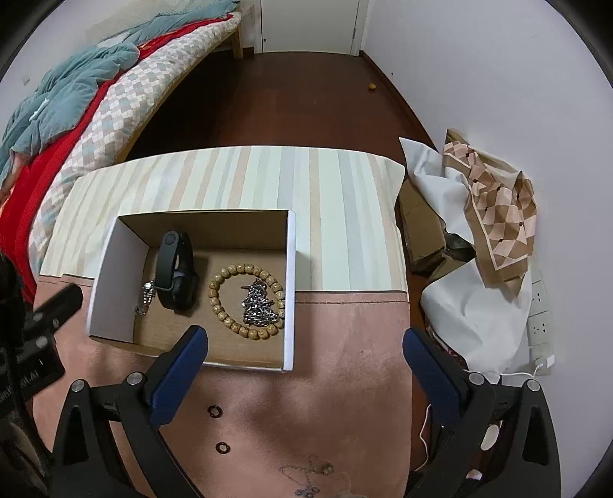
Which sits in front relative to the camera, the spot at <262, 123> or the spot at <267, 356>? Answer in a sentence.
Pretty sure it's the spot at <267, 356>.

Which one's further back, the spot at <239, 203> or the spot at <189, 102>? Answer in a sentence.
That would be the spot at <189, 102>.

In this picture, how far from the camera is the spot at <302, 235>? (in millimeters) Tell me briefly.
Depth: 246 mm.

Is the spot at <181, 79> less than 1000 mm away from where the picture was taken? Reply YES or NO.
YES

